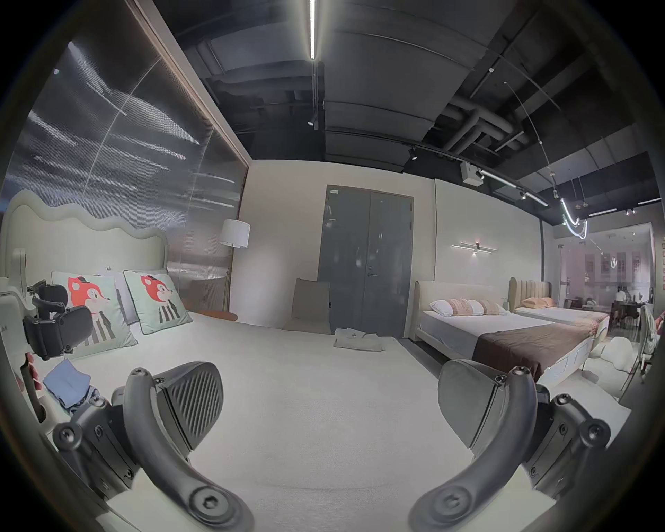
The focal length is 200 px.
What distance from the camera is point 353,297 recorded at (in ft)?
9.647

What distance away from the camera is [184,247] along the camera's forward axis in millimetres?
1694

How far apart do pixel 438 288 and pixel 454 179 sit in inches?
85.42

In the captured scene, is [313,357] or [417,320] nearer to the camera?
[313,357]

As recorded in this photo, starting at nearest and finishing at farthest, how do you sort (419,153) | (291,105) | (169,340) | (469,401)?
(469,401) < (169,340) < (291,105) < (419,153)

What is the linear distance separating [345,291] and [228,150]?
2.698m

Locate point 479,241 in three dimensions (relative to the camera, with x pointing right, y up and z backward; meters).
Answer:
(2.782, 0.490, -3.032)

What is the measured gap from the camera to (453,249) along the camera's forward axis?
299.9 centimetres

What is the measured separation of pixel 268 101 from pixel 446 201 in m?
3.611

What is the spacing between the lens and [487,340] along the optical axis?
1.279 metres

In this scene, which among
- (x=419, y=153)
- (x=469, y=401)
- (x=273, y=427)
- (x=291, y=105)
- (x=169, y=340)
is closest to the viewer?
(x=469, y=401)

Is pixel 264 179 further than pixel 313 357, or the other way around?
pixel 264 179

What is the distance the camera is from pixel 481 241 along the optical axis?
3.034 m

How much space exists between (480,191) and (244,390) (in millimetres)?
4657

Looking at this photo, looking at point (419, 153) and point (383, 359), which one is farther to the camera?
point (419, 153)

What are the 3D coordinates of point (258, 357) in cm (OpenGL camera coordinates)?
(-34.9, -42.7, -83.0)

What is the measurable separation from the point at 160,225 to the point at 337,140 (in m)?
2.434

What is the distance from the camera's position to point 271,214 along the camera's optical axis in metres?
2.906

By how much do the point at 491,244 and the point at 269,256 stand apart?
4099mm

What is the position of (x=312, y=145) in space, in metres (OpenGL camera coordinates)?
(-0.352, 2.111, -2.988)

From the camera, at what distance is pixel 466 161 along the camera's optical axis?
225.5 centimetres

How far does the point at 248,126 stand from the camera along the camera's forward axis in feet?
9.763

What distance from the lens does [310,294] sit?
2.048m
